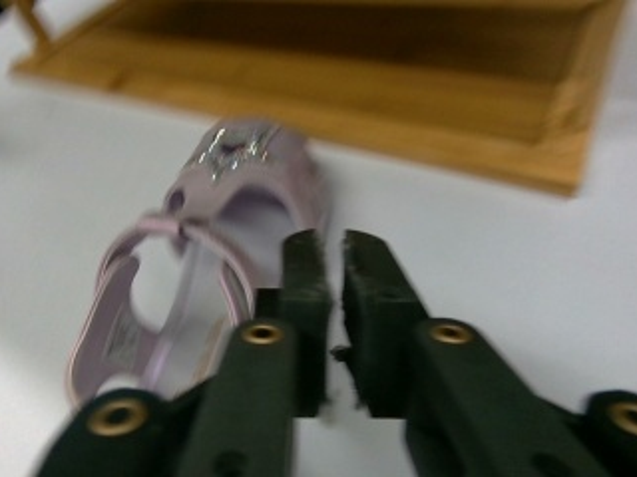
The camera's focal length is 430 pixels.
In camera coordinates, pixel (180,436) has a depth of 6cm.
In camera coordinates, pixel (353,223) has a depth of 21cm.
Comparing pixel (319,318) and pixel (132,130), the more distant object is pixel (132,130).
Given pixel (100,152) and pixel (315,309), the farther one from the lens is pixel (100,152).
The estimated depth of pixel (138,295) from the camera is 20cm.
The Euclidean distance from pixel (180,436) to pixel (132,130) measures 28cm.
